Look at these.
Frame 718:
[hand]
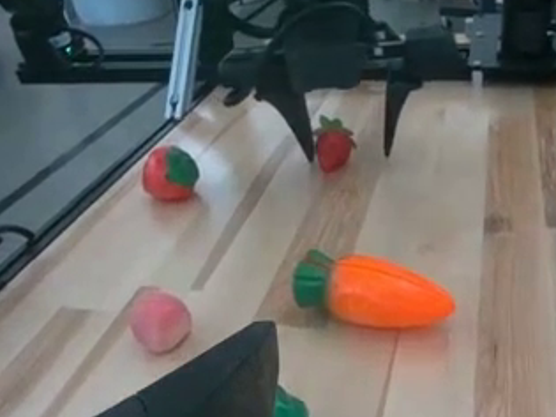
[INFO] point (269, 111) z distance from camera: 0.62 meters
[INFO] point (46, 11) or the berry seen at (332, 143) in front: the berry seen at (332, 143)
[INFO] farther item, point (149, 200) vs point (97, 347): point (149, 200)
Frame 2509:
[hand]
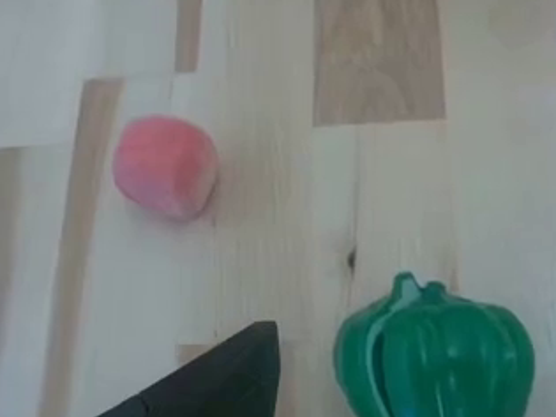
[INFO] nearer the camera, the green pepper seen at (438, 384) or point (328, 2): the green pepper seen at (438, 384)
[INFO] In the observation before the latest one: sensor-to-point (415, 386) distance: 0.28 meters
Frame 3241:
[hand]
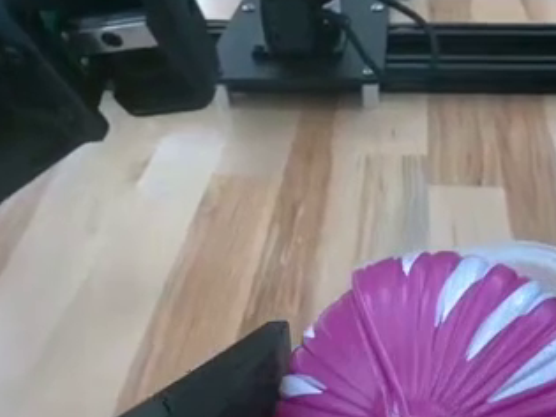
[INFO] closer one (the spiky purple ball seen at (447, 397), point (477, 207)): the spiky purple ball seen at (447, 397)
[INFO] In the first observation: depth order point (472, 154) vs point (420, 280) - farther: point (472, 154)
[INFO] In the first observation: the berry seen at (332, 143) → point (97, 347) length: 0.24 meters
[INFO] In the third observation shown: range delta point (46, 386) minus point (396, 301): 0.18 meters
